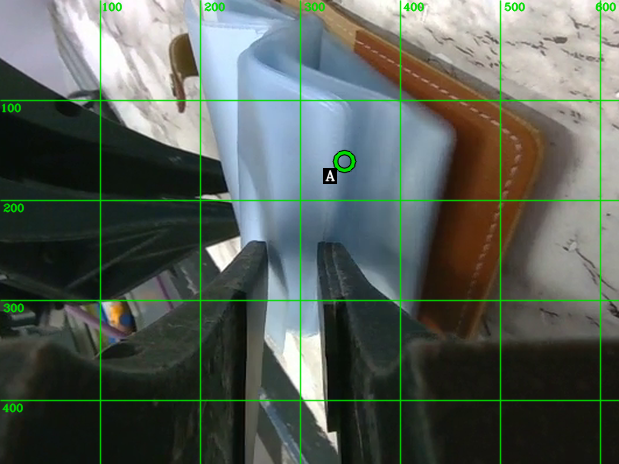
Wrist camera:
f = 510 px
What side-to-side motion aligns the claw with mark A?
right 1.4 cm
